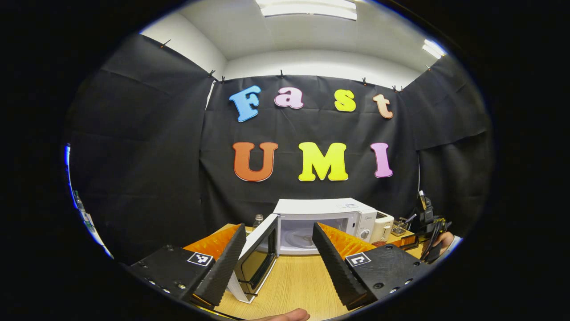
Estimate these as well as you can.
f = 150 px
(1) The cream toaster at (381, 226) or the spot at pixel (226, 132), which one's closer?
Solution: the cream toaster at (381, 226)
